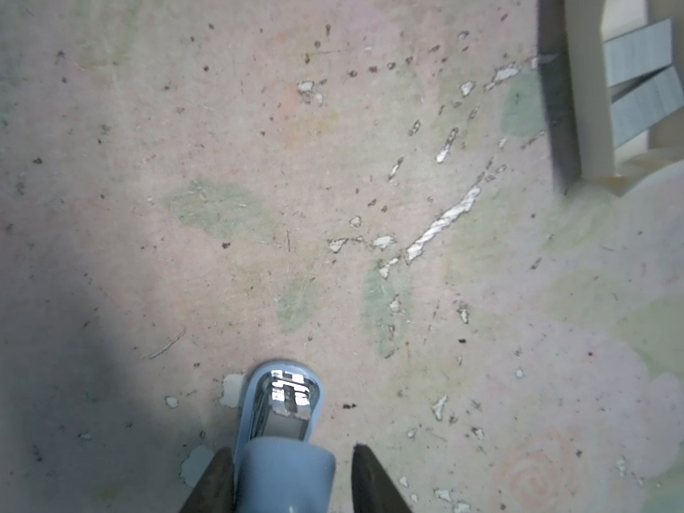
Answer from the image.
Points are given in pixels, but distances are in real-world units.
So how far is the spot at (168, 99) from the spot at (119, 386)?

96 millimetres.

Straight-line distance, the spot at (597, 50) to the spot at (366, 269)?

89 millimetres.

In this picture, how far from the camera is the spot at (597, 50)?

111 millimetres.

Estimate depth: the spot at (156, 233).

100 millimetres.

I want the one farther from the camera, the spot at (366, 269) or the spot at (168, 99).

The spot at (366, 269).

i need the depth for the spot at (119, 386)

106 millimetres.

Say the depth of the spot at (112, 433).

108 millimetres.

What's the range from the camera to the spot at (120, 382)?

106 millimetres.

